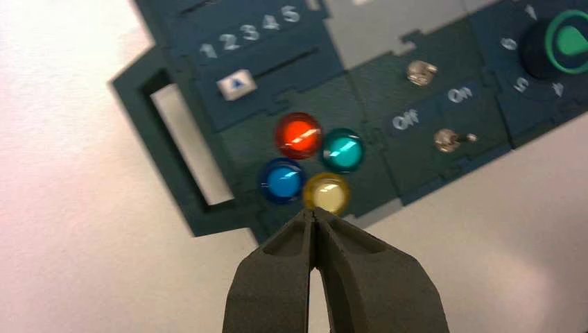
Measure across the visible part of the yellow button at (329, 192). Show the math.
Physical size ≈ 3.4 cm
Opposite edges: (303, 187), (349, 197)
Apparent size = √((349 − 303)² + (197 − 187)²) = 47 px
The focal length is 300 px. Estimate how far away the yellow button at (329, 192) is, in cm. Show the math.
Depth = focal length × physical size / apparent size = 300 × 3.4 / 47 = 21.7 cm
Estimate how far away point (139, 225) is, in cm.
28.8
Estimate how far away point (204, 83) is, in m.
0.20
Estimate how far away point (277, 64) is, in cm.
20.4
